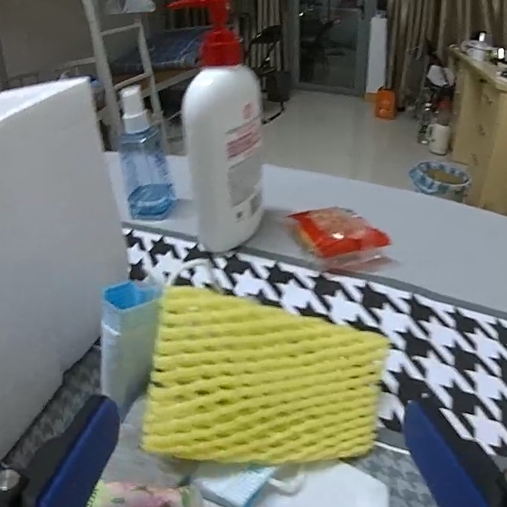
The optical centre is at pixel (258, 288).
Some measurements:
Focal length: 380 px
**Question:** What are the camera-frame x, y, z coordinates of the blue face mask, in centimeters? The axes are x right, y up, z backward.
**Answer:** (-5.7, -2.1, -15.6)

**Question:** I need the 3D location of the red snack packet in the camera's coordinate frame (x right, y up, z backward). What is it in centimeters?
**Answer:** (5.9, 4.5, -28.5)

